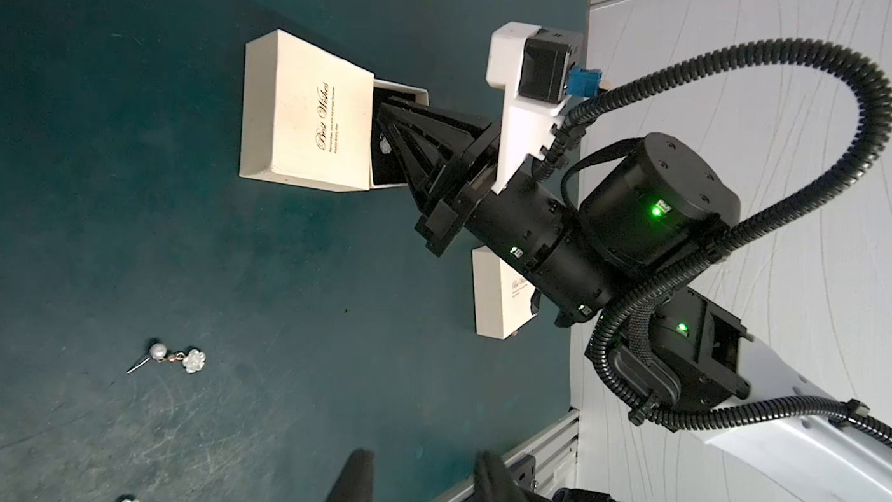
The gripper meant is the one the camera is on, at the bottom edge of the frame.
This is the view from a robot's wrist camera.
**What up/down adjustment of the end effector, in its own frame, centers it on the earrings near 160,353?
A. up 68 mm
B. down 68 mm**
B.

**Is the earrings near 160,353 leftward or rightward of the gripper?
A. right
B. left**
B.

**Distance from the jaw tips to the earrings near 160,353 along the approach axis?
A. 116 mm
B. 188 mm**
A.

